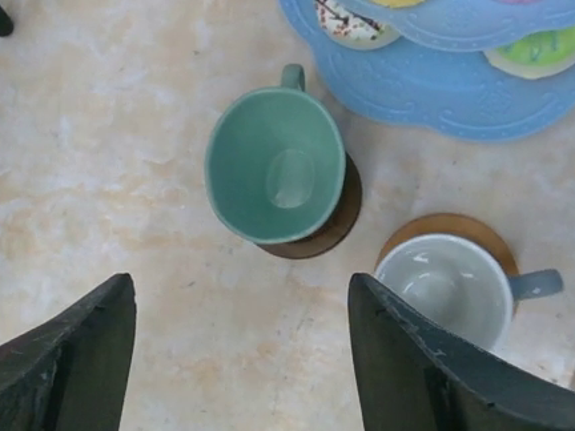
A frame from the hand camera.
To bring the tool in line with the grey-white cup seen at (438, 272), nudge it right.
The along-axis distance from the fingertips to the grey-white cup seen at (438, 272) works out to 12 cm.
